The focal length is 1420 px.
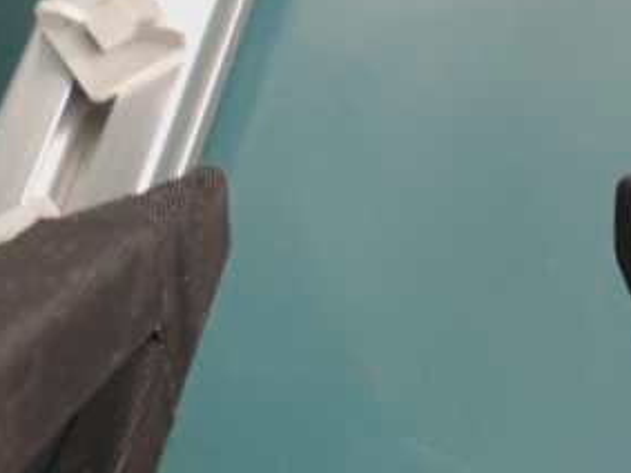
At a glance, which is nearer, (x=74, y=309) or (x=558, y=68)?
(x=74, y=309)

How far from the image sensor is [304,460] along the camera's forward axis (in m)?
0.256

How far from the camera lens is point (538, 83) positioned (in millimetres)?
288

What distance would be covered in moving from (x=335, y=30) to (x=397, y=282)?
0.058 m

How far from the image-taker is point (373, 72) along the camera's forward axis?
0.947 feet

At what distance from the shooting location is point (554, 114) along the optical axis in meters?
0.285

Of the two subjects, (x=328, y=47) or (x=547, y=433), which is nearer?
(x=547, y=433)

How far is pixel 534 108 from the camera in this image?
0.936 ft

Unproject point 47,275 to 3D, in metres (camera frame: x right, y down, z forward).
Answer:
(-0.022, 0.003, 0.119)

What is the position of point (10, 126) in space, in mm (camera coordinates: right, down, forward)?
(-52, -19, 246)

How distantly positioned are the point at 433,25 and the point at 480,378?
7.7 cm

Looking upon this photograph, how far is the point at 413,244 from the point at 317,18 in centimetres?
5.5

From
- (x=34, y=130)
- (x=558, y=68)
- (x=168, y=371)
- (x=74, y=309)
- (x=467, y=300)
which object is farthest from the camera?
(x=558, y=68)

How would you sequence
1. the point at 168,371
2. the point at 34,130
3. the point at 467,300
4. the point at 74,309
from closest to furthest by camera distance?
the point at 74,309 < the point at 168,371 < the point at 34,130 < the point at 467,300

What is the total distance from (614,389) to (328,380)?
0.052 metres

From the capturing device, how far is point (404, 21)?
294 mm

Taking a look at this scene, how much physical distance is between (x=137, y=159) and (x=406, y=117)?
0.210 ft

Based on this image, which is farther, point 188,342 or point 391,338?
point 391,338

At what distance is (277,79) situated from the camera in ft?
0.945

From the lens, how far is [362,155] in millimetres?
281

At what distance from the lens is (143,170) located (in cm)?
24.4

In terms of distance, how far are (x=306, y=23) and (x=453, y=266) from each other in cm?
6.2

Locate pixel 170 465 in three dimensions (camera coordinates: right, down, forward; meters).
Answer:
(-0.025, 0.040, 0.256)
